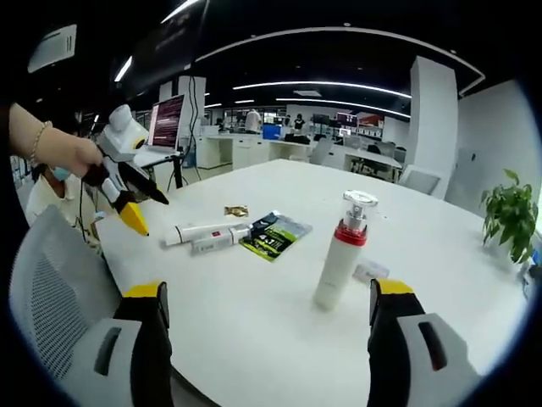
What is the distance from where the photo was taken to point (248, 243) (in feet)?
1.180

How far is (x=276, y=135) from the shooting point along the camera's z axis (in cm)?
284.4

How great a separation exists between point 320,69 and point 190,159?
3.890 meters

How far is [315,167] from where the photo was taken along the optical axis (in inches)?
42.47

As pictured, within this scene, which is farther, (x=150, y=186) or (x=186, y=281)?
(x=150, y=186)

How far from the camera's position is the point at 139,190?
274 millimetres

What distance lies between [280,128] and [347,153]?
122.4cm

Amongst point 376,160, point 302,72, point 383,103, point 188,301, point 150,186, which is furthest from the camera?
point 383,103

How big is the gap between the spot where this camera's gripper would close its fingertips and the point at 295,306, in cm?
13.9

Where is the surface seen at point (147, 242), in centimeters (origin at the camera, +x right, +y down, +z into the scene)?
(-27.2, 8.7, 33.1)

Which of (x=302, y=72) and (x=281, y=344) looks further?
(x=302, y=72)

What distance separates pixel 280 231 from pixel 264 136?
274.1 cm

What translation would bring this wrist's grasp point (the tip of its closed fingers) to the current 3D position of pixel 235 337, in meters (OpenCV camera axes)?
(-0.052, 0.112, 0.049)

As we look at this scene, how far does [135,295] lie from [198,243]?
0.827ft

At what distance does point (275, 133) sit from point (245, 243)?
2789 millimetres

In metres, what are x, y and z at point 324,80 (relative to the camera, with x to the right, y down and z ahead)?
(1.557, -3.412, 3.923)

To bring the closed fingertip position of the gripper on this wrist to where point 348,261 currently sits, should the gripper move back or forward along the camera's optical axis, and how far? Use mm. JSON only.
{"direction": "forward", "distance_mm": 54}

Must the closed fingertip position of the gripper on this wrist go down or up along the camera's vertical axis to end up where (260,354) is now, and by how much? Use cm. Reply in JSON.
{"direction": "down", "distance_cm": 12.3}

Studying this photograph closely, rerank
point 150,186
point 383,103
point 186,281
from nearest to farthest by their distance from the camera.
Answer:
point 186,281, point 150,186, point 383,103

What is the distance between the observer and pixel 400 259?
0.306 metres

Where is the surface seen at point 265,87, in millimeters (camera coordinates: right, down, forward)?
(-100, -3890, 5076)

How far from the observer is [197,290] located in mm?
242

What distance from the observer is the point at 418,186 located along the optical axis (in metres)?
0.938

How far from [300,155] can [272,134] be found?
60.8 cm

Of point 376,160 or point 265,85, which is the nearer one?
point 376,160

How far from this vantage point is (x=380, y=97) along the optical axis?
4275 mm

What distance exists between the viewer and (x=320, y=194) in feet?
2.117
